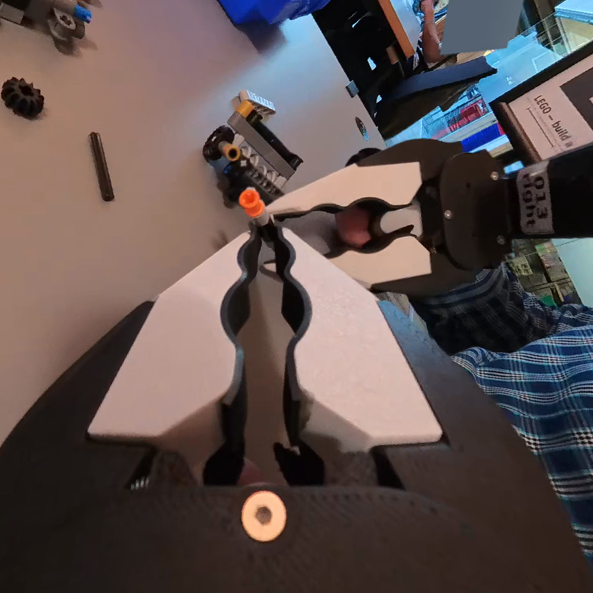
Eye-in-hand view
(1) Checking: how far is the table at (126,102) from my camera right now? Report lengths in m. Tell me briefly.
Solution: It's 0.165m away.
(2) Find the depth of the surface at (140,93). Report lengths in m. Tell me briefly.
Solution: I'd say 0.174m.
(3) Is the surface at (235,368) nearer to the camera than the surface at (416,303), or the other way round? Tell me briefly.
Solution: The surface at (235,368) is closer to the camera.
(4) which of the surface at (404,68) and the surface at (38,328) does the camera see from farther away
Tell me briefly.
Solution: The surface at (404,68) is more distant.
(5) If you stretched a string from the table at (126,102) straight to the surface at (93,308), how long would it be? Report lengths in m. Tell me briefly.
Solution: Roughly 0.110m.
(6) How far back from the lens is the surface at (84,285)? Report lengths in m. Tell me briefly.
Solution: It's roughly 0.125m from the lens.
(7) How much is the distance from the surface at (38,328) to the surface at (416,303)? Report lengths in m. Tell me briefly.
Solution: Just about 0.352m.
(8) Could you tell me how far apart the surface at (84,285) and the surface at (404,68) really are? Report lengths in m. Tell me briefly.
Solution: It comes to 2.073m.
